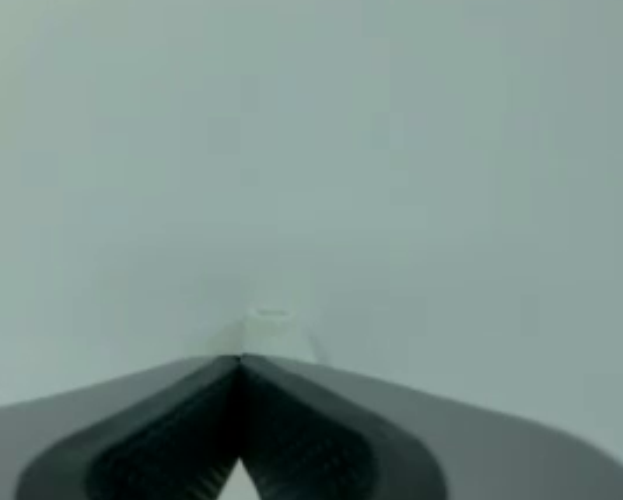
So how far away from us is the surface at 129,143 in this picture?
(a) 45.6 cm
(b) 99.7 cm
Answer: a
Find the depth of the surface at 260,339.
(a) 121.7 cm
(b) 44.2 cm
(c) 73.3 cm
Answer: b
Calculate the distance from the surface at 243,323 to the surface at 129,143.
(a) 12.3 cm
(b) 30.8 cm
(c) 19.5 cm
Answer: b
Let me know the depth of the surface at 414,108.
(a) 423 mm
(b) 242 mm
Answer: a
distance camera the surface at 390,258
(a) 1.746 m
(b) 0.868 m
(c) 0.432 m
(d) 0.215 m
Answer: c
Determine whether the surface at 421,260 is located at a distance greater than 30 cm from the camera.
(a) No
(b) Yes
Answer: b
